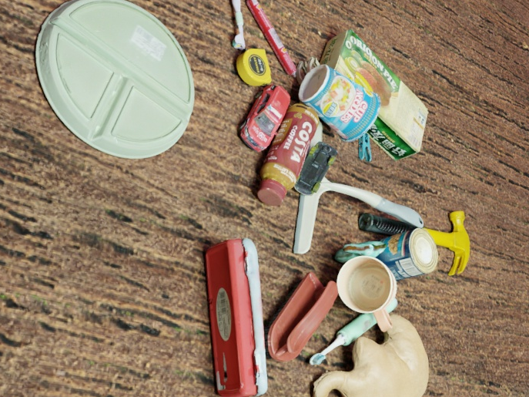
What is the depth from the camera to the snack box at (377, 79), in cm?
128.8
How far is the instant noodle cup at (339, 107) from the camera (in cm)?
115.4
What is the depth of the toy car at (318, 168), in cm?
111.7
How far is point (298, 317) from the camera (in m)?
0.97
